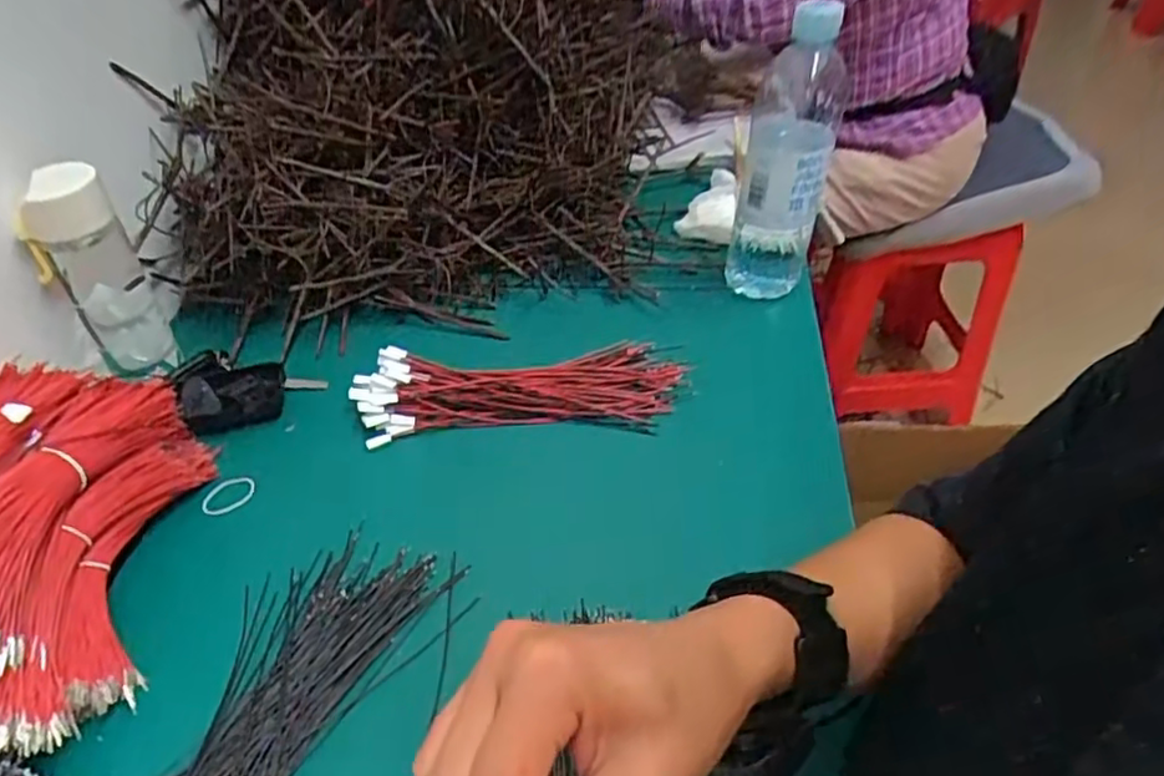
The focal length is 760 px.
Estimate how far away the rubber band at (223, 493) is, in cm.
57.1
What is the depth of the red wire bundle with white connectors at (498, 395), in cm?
61.3
